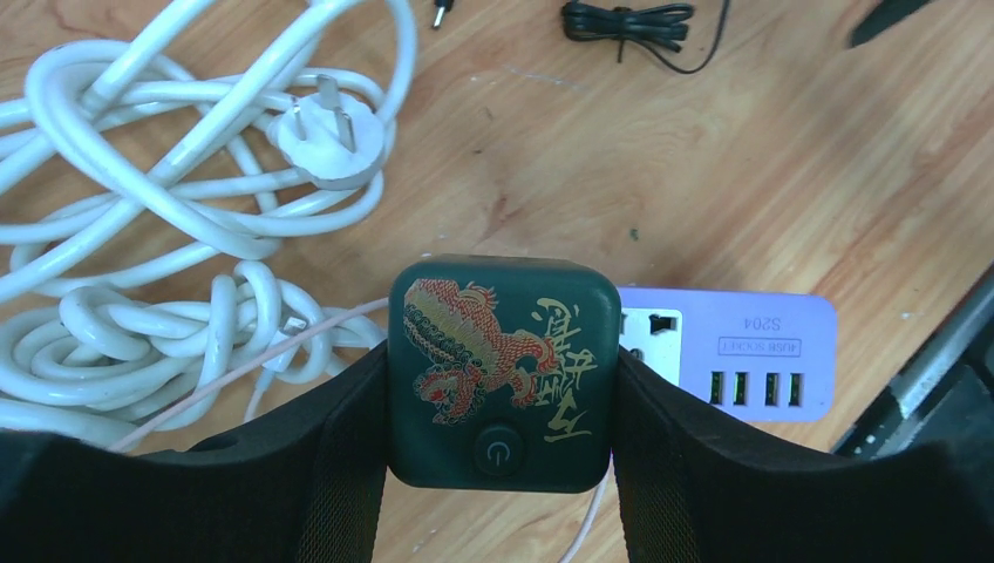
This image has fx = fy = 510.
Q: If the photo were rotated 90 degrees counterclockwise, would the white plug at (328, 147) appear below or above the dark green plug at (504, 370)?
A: below
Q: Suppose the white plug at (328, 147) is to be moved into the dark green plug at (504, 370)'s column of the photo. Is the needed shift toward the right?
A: yes
